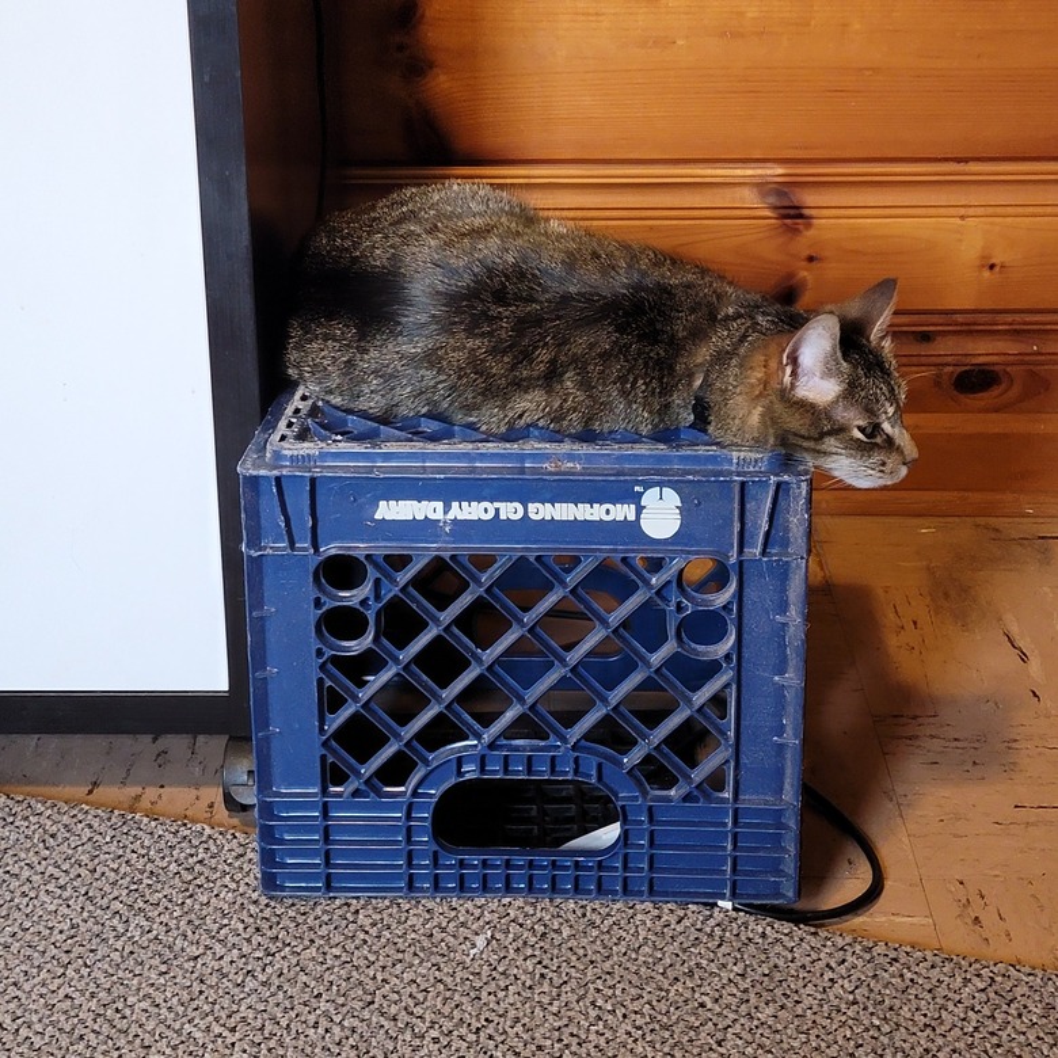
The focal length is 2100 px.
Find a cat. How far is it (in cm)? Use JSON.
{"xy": [583, 338], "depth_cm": 127.5}
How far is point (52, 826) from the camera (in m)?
1.329
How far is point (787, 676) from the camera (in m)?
1.227
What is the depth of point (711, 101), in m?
1.627
